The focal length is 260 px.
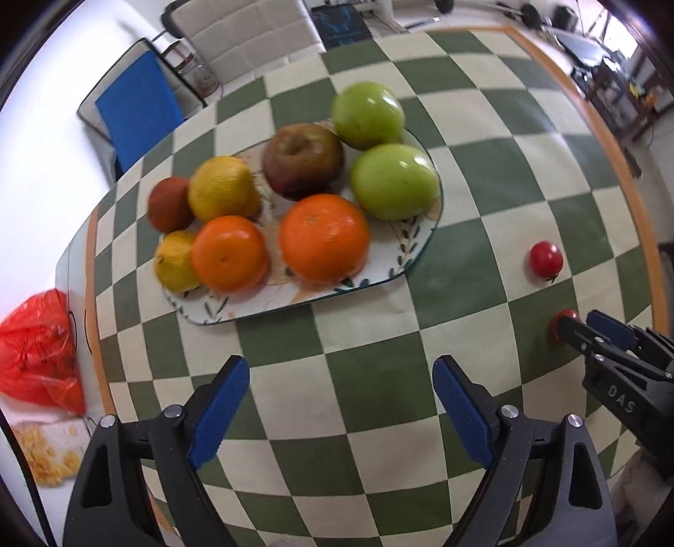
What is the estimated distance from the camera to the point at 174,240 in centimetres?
18.6

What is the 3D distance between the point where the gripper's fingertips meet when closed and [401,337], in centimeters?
8.2

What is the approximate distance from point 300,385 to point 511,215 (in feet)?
0.777

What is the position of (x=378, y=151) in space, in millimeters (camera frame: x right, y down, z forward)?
(26, -90, 154)

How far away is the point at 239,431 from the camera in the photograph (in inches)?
8.62

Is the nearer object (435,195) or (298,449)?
(435,195)

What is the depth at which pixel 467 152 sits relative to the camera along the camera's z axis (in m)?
0.196

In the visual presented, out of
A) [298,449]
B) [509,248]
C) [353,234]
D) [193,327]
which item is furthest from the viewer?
[193,327]

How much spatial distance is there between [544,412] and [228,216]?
323mm

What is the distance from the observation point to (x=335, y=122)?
0.530 ft

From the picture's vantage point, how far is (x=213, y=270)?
174 mm

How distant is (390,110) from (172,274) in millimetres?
213

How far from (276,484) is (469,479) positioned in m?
0.193

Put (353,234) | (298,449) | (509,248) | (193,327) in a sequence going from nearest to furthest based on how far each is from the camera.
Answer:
(353,234), (509,248), (298,449), (193,327)

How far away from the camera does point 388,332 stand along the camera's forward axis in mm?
199

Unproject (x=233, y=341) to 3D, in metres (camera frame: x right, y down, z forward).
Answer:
(-0.100, 0.053, 0.227)

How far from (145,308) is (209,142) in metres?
0.228

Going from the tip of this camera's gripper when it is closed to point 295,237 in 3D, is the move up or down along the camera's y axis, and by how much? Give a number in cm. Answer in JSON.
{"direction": "up", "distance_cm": 6.6}

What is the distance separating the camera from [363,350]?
0.201 m

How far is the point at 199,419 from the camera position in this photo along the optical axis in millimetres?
68

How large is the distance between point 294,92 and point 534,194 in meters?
0.284

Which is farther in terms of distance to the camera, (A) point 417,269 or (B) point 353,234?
(A) point 417,269

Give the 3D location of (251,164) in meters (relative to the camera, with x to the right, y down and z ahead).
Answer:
(-0.084, -0.118, 0.220)

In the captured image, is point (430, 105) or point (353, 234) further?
point (430, 105)

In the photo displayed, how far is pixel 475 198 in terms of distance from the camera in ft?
0.629

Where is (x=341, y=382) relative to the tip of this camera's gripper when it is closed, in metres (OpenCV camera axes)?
(0.003, 0.045, 0.072)

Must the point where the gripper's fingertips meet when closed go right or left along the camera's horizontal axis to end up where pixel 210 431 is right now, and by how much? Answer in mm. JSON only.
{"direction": "left", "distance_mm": 45}
